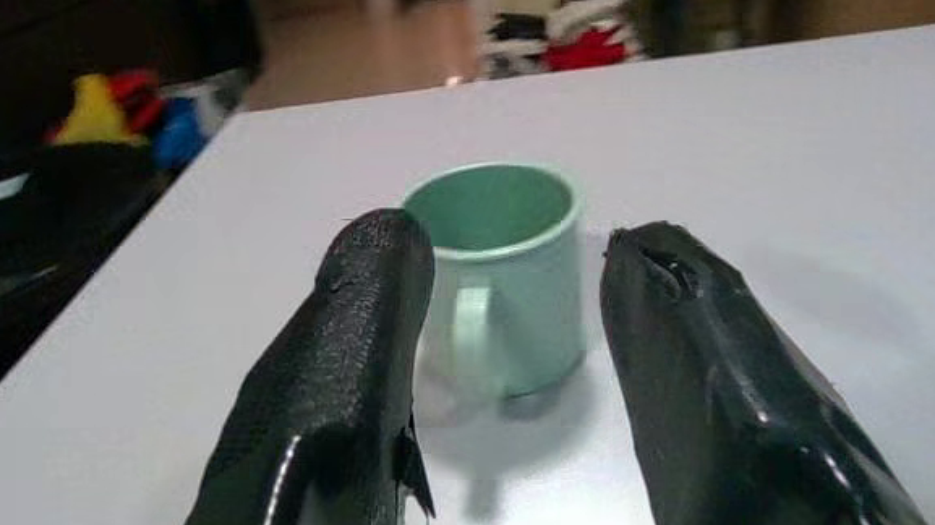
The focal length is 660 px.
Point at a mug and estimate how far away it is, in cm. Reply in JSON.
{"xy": [498, 273], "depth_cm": 27.4}
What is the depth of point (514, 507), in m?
0.251
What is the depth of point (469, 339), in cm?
26.1
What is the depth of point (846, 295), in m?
0.330
